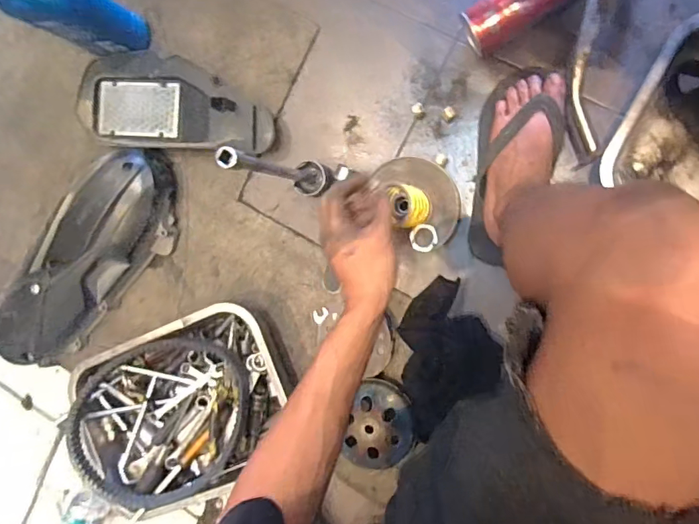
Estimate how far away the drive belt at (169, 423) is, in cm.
71.4
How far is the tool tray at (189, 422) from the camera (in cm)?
74.1
